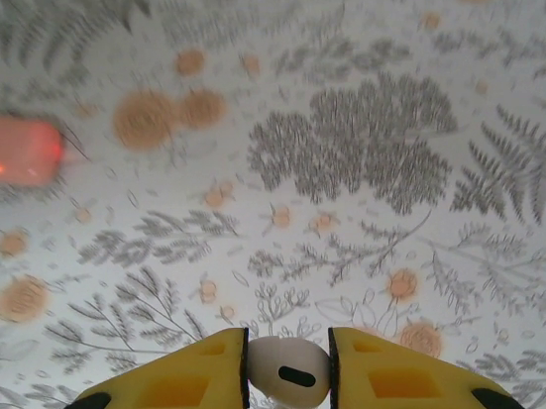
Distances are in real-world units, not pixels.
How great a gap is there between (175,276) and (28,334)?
9.9 cm

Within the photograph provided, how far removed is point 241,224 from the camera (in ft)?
0.869

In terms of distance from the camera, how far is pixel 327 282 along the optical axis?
0.844 ft

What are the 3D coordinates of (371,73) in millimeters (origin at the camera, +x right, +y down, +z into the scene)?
(74, -98, 288)

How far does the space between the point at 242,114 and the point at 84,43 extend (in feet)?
0.435

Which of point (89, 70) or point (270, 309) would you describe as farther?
point (89, 70)

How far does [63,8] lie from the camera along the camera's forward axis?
29.8 centimetres

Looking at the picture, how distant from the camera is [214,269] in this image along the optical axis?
259 millimetres

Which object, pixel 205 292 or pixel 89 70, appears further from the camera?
pixel 89 70

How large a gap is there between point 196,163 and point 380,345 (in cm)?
21.6

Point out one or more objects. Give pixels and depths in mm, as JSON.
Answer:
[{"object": "white earbud", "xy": [286, 371], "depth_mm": 85}]

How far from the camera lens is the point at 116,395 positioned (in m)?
0.064

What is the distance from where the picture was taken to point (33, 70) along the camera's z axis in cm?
28.7

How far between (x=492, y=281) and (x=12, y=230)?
327mm

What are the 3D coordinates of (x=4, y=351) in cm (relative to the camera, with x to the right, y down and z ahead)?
(-17.0, 9.3, 24.8)

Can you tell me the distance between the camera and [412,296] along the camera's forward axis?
0.255 m

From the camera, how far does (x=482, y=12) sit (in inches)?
11.76

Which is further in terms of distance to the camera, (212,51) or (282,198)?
(212,51)
